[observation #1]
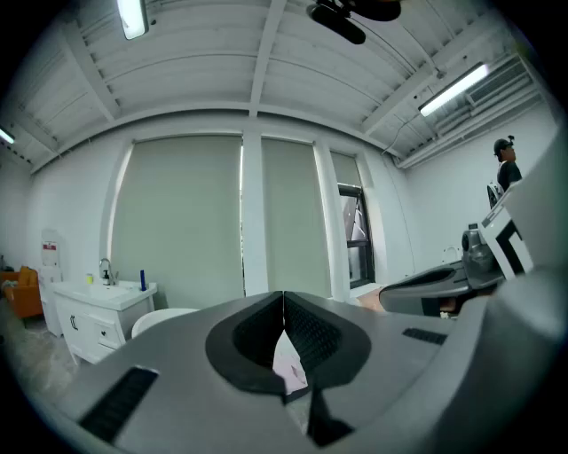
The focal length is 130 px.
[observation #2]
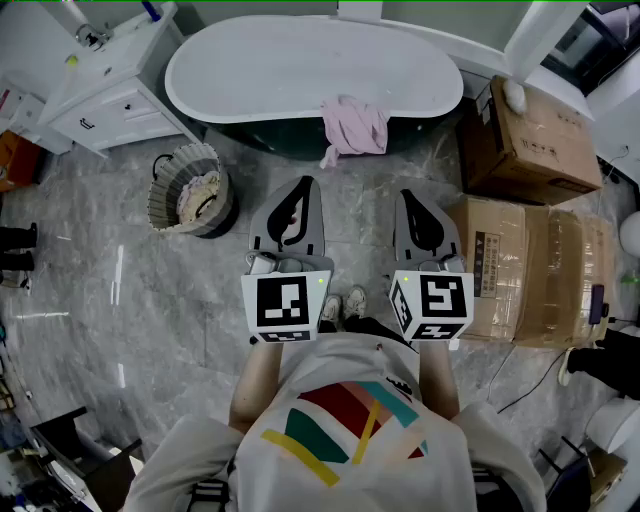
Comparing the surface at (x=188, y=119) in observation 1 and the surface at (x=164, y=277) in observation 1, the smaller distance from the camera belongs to the surface at (x=164, y=277) in observation 1.
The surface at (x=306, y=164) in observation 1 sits 5.6 feet from the camera.
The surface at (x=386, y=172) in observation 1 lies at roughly 6.5 feet from the camera.
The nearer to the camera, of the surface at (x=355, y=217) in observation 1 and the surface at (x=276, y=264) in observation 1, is the surface at (x=276, y=264) in observation 1.
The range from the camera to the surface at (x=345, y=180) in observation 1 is 6.2 feet.
